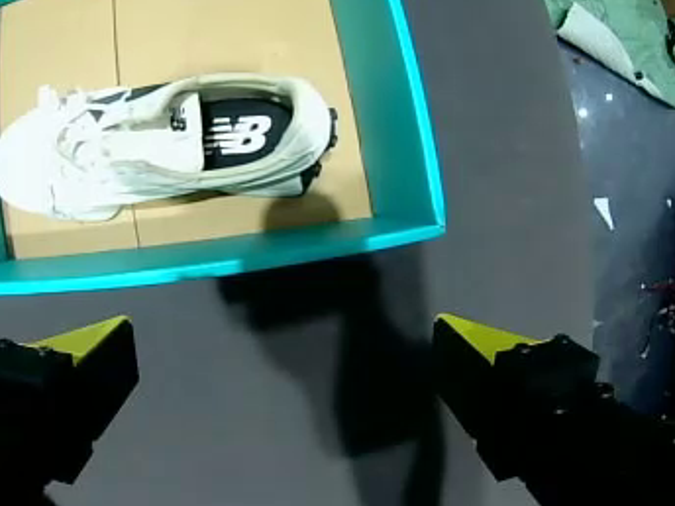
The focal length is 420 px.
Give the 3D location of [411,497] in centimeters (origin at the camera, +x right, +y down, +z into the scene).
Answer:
(9.5, 29.6, 43.3)

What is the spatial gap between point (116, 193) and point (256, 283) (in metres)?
0.151

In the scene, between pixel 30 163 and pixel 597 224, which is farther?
pixel 597 224

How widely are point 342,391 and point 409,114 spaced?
0.270m

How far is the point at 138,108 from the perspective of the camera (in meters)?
0.239

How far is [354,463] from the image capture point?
1.346 ft

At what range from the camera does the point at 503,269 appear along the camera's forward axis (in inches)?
16.40

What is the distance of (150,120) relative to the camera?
0.803ft

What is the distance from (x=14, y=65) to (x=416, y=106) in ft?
1.246

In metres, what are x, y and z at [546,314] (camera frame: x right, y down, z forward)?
(0.242, 0.080, 0.437)

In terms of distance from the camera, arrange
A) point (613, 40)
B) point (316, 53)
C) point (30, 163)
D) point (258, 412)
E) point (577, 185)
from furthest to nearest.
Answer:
point (613, 40) > point (577, 185) > point (258, 412) > point (316, 53) > point (30, 163)

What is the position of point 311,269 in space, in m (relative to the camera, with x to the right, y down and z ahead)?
(-0.024, 0.015, 0.375)

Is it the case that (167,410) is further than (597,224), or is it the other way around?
(597,224)

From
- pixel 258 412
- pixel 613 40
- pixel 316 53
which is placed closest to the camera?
pixel 316 53

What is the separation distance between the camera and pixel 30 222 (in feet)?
1.030

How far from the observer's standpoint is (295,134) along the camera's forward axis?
0.242 m

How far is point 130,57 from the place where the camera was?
31.4 centimetres

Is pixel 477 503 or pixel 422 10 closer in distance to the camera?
pixel 422 10

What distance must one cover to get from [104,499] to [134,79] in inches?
18.12

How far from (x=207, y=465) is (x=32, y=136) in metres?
0.353

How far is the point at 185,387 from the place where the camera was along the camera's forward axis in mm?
366

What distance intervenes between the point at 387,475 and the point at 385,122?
1.220ft

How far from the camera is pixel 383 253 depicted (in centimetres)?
38.7
